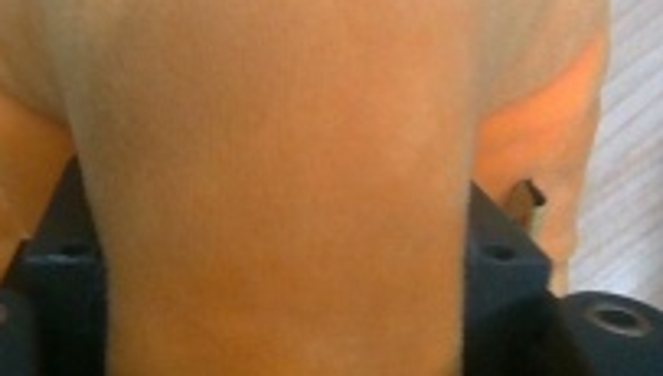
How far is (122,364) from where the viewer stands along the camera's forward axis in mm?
74

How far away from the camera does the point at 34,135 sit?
9.7 cm

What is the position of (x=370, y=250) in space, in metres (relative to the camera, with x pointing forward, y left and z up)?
(0.074, -0.004, -0.006)

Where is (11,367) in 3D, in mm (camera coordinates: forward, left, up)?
(62, 30, -17)

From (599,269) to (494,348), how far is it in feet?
0.32

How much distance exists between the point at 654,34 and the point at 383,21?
143 mm

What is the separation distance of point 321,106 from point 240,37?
11 mm

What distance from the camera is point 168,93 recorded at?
0.232ft

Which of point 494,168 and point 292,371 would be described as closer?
point 292,371

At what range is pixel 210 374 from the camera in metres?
0.07

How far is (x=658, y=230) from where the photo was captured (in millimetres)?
178

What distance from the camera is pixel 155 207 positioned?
0.07m

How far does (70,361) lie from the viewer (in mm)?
75

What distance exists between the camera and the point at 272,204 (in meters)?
0.07

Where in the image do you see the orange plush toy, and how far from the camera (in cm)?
[266, 112], 7.1 cm

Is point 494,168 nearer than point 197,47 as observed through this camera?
No
